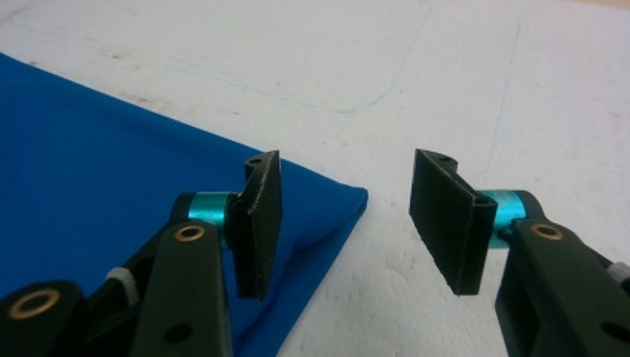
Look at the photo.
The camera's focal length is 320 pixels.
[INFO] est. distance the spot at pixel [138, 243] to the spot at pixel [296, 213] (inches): 3.2
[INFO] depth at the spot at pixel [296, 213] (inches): 6.4
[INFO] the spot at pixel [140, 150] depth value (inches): 7.9
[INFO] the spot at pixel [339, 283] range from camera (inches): 5.8
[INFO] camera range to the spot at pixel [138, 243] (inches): 6.5
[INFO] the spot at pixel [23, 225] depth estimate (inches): 7.0
